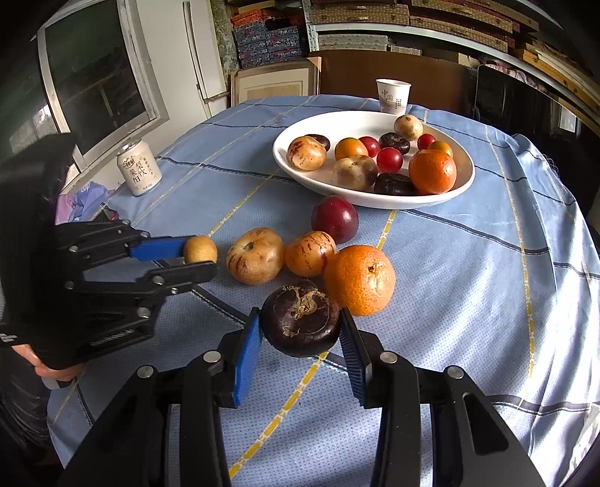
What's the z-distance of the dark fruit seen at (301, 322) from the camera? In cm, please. 10.6 cm.
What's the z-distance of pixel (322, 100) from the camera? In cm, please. 50.6 cm.
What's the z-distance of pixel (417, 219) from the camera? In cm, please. 20.7 cm.
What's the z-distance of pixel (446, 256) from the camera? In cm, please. 17.6 cm.
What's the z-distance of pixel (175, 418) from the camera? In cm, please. 11.0 cm.
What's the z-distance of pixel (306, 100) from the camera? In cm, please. 53.1 cm.
